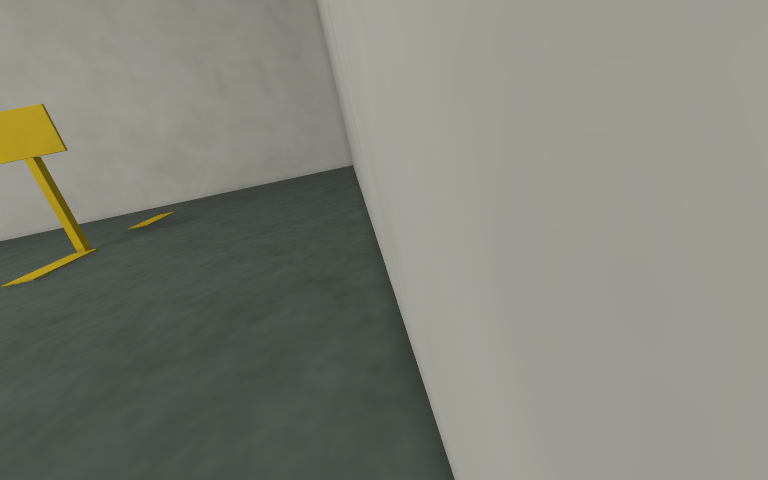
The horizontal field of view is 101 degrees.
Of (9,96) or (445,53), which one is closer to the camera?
(445,53)

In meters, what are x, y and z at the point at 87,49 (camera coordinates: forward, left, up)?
(3.124, 2.932, 1.884)

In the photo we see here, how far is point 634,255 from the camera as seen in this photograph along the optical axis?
0.045 metres

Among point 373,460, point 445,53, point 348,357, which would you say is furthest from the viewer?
point 348,357

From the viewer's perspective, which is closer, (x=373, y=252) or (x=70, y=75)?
(x=373, y=252)

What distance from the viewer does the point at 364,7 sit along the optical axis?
0.233m

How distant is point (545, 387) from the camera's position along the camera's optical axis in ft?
0.268

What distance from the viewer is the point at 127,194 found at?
11.793 feet

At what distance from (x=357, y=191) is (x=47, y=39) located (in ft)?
11.787

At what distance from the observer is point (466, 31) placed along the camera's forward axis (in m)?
0.080

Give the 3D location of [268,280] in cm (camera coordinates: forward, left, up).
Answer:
(101.7, 37.2, -13.0)

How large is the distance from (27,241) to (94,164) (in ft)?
3.186

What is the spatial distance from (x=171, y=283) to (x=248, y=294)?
1.445 feet

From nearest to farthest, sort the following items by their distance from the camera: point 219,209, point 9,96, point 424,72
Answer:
point 424,72, point 219,209, point 9,96

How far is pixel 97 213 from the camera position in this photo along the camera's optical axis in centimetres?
362.0

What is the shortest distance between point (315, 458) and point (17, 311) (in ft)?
5.048

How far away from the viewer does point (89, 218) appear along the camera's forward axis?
3.626 meters

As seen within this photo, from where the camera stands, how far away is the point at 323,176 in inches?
130.60

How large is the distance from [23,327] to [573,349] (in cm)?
160.8

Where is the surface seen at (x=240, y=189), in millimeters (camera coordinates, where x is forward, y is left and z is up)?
(3722, 1690, 595)

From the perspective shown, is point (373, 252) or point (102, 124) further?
point (102, 124)

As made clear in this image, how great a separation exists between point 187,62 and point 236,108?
0.605 metres

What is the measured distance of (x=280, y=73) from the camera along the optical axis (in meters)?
3.397
